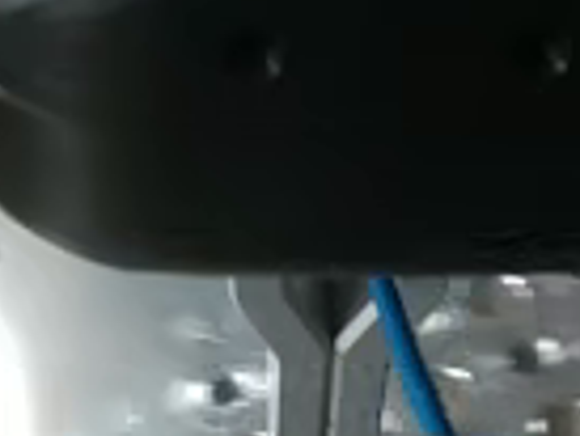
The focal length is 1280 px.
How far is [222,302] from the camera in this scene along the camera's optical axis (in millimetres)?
208

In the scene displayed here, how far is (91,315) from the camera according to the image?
0.695 feet

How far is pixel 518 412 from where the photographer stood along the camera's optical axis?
0.178 metres

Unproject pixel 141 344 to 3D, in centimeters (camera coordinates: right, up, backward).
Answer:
(-2.4, -2.0, -20.4)

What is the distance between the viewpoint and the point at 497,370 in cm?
18.4

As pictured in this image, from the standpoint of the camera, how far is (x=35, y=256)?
0.744 feet

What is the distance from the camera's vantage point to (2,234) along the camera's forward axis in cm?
23.3

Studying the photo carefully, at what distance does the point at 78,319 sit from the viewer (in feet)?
0.695

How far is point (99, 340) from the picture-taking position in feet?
0.680

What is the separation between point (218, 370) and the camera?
19.6 cm
